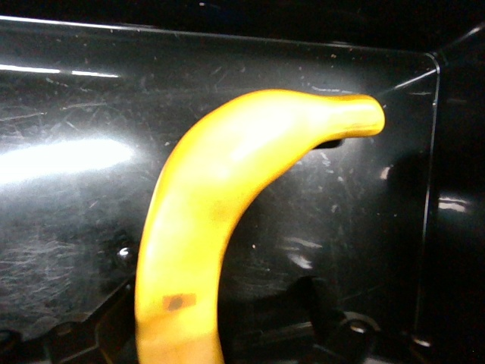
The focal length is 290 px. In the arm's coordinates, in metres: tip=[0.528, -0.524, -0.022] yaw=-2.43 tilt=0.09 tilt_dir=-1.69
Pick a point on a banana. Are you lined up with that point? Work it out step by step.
Banana: pixel (220, 197)
Spot straight below the gripper: (226, 296)
Error right in the picture: about -0.002 m
Error up in the picture: about 0.059 m
Picture right, in the arm's axes = (cos(yaw), sin(yaw)) = (cos(-2.43), sin(-2.43)) = (-0.757, -0.653)
Picture up, in the arm's axes = (-sin(yaw), cos(yaw)) = (0.653, -0.757)
Move = error right * picture right + error up * picture up = -0.002 * (-0.757, -0.653) + 0.059 * (0.653, -0.757) = (0.040, -0.043) m
New position = tip + move = (0.528, -0.524) + (0.040, -0.043) = (0.568, -0.567) m
Distance to move = sqrt(0.040^2 + (-0.043)^2) = 0.059 m
Lined up (within 0.02 m)? 0.059 >= 0.02, so no
